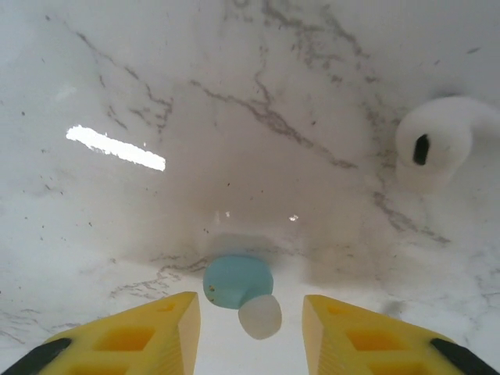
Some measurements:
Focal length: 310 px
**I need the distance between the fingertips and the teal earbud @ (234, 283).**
0.4 inches away.

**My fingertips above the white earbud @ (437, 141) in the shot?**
No.

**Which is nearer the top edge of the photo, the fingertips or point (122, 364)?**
The fingertips are closer to the top edge than point (122, 364).

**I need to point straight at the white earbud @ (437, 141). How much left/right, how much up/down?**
Jog 1.5 inches to the right and 2.1 inches up.

